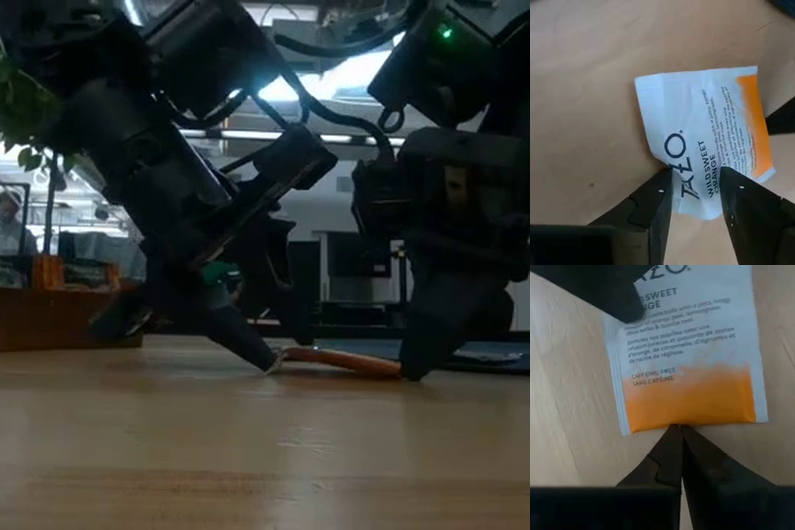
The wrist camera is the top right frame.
the sachet at (708, 140) camera depth (cm) = 9.7
fingertip-to-sachet at (708, 140) lateral offset (cm) = right by 0.7
fingers-to-sachet at (708, 140) vertical offset, gripper frame (cm) = up by 2.0
